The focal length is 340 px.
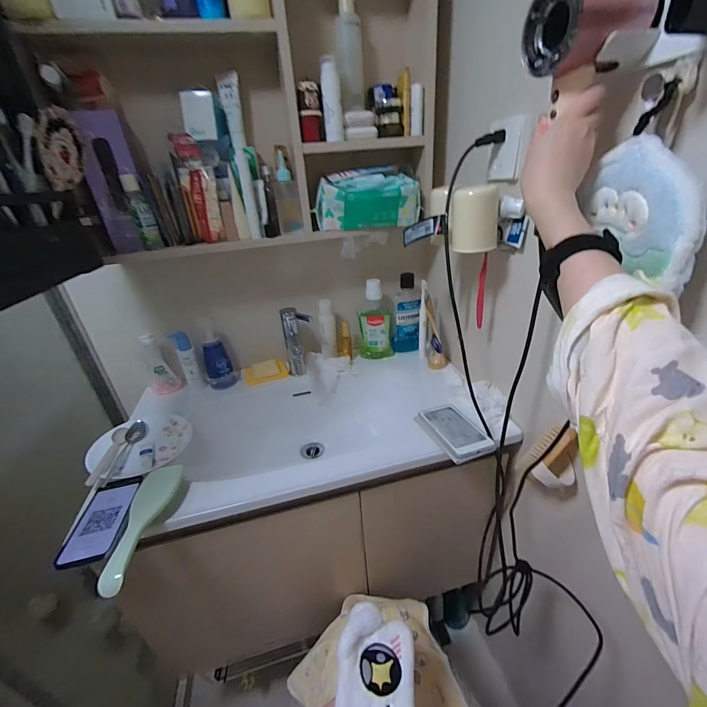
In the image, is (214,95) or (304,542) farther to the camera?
(304,542)

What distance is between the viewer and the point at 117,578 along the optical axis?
0.43 metres

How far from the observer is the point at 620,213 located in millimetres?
357

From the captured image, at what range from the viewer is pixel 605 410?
24.0 centimetres

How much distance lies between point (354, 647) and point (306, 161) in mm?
790

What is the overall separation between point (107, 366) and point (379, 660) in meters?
0.90

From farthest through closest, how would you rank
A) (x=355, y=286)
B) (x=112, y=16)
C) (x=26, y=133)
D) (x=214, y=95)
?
(x=355, y=286)
(x=214, y=95)
(x=112, y=16)
(x=26, y=133)

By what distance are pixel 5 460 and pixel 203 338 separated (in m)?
0.44

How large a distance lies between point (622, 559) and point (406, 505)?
25.60 inches

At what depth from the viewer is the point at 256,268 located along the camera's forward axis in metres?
0.93

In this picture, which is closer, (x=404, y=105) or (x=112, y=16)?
(x=112, y=16)

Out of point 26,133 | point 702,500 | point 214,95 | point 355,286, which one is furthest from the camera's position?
point 355,286

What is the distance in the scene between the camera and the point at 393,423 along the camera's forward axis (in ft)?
2.81

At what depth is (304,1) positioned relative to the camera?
2.167ft

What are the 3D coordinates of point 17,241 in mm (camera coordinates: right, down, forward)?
(-447, -149, 448)

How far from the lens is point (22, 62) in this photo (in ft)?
1.69

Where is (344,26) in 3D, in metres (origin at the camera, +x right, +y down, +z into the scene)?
(-0.018, -0.613, 0.631)

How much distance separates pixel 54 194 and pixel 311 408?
66.0 cm

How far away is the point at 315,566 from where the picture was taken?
3.600 feet

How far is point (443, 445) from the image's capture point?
2.054ft

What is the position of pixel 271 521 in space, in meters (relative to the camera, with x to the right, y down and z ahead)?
(-0.256, 0.524, 1.051)

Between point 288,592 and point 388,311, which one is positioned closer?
point 388,311

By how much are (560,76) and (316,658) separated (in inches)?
38.25
